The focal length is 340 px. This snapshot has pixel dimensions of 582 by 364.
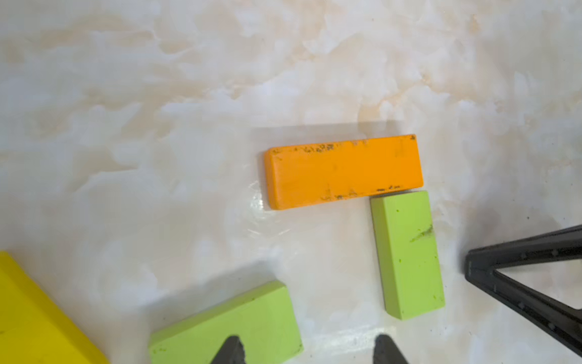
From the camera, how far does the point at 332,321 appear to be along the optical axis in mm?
179

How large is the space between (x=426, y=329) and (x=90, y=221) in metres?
0.180

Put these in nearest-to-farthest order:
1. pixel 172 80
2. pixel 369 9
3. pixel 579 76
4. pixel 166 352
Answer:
pixel 166 352 → pixel 172 80 → pixel 369 9 → pixel 579 76

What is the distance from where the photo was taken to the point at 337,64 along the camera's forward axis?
193mm

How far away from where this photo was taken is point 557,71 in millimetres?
251

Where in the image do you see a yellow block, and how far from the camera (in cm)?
(3, 349), 12.8 cm

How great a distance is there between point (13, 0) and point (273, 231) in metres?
0.147

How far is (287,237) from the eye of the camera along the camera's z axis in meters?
0.175

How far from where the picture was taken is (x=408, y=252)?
0.587ft

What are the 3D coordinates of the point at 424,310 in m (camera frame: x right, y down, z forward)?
(0.071, 0.063, 0.179)

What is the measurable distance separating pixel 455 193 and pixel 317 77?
112mm

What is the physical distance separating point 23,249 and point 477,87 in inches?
10.34

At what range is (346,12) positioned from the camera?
197 mm

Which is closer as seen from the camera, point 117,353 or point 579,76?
point 117,353

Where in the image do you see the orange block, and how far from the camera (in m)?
(341, 170), 0.171 m

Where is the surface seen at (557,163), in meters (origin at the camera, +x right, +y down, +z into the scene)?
(0.199, -0.013, 0.241)

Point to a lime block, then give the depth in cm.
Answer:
[408, 256], 17.9 cm

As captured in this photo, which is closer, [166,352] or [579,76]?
[166,352]

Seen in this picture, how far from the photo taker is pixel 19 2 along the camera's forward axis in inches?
5.85

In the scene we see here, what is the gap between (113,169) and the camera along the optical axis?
15.4cm
